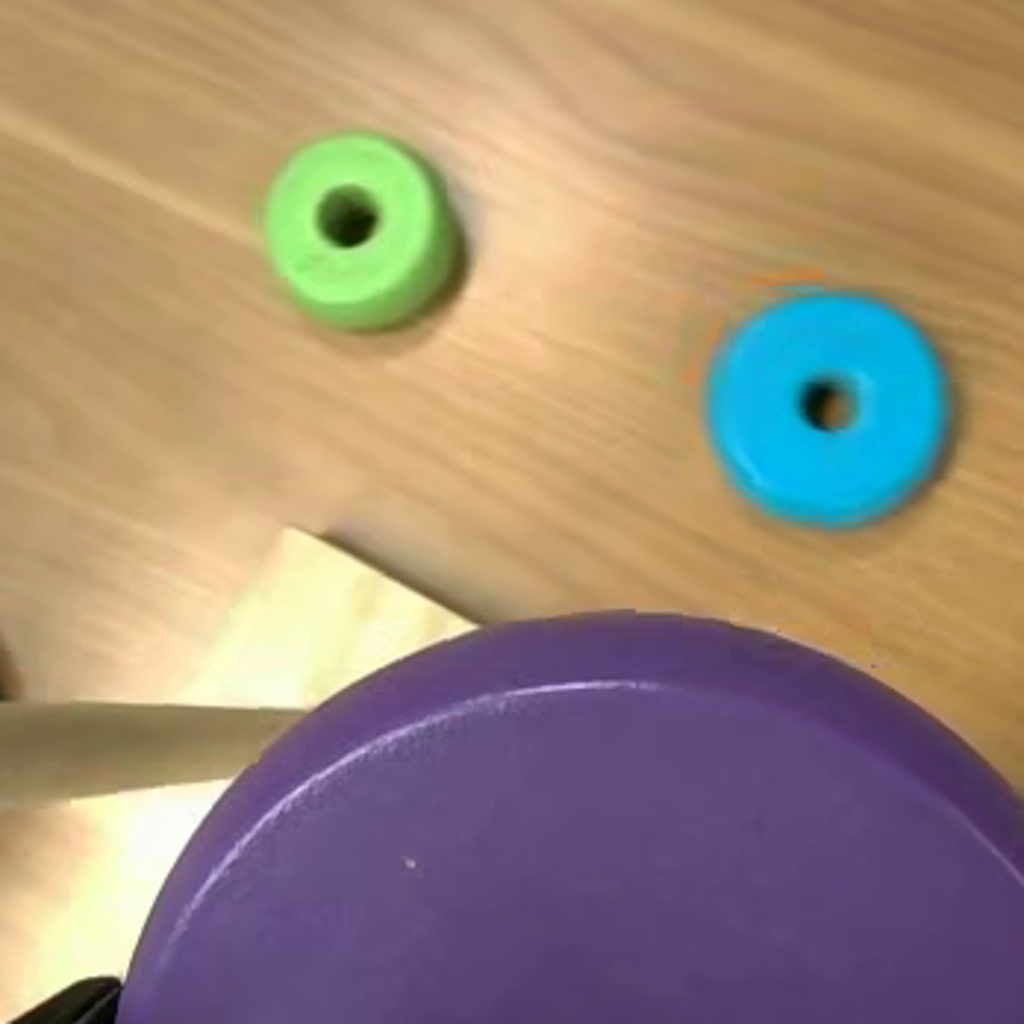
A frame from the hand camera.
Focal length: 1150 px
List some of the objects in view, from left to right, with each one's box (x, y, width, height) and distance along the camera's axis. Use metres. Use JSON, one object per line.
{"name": "light green ring", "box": [262, 132, 197, 201], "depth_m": 0.306}
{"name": "light blue ring", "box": [706, 291, 247, 236], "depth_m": 0.298}

